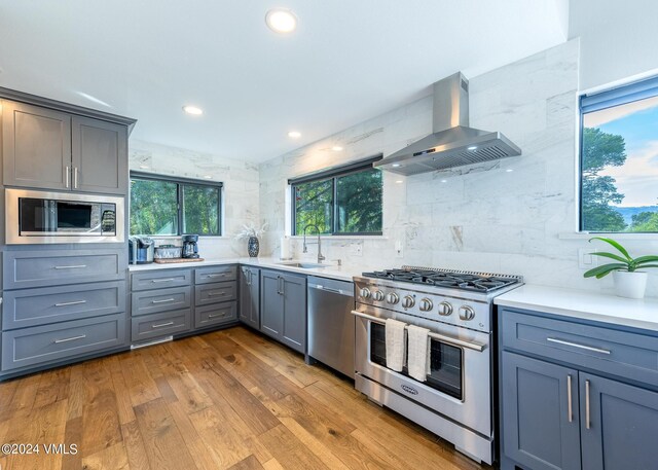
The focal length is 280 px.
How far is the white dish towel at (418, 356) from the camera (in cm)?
168.4
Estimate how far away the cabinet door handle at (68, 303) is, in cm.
259.8
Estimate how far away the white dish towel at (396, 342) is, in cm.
180.0
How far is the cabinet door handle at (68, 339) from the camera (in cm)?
258.2
